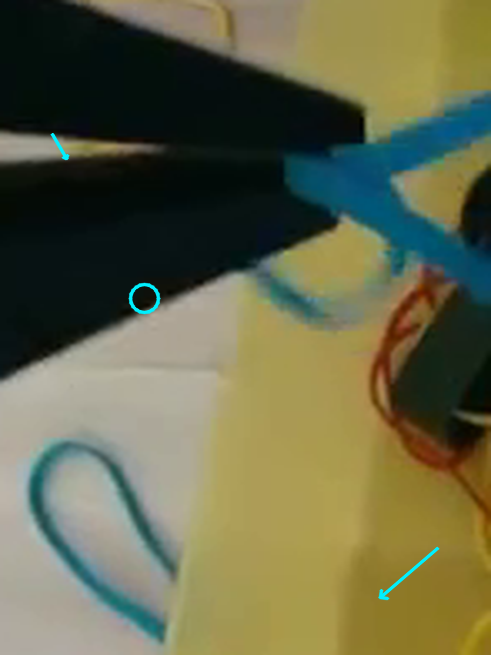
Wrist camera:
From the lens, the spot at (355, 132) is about 0.110 m away.
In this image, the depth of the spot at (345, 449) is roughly 0.267 m.
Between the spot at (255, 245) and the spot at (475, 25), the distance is 0.215 m.
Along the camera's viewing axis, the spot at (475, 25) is 0.298 m out.
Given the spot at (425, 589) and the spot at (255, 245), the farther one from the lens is the spot at (425, 589).
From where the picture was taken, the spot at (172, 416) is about 0.293 m away.
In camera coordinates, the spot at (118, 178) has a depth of 0.104 m.
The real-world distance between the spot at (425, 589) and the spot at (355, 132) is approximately 0.160 m.
